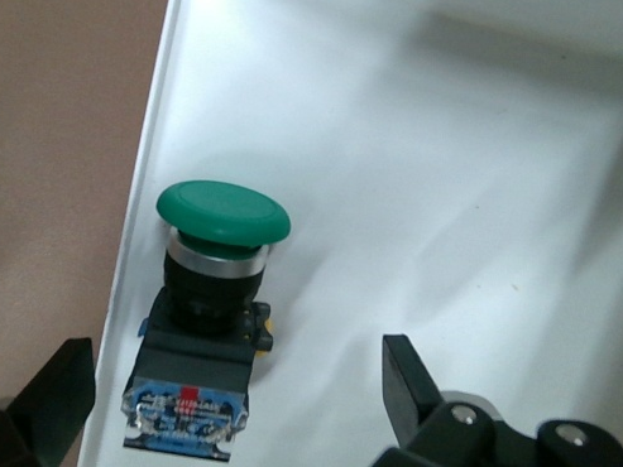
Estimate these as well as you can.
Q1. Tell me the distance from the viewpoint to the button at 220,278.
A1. 152 millimeters

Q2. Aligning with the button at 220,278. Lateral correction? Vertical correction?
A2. left 5 millimeters; up 26 millimeters

